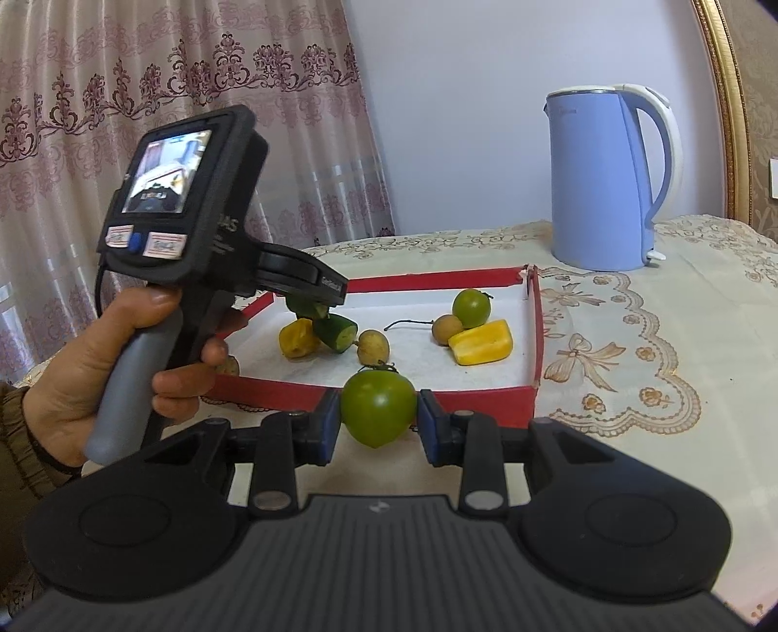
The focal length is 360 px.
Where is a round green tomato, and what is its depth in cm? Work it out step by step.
Pixel: (377, 398)
Opposite edges: (347, 427), (409, 381)
Size in the image = √((409 − 347)² + (427 − 381)²) = 77 px
Physical size ≈ 3.0 cm
Depth = focal length × physical size ÷ size in the image = 360 × 3.0 ÷ 77 = 14.0 cm
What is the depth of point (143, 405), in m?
0.149
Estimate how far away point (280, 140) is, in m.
1.133
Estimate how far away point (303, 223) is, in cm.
126.0
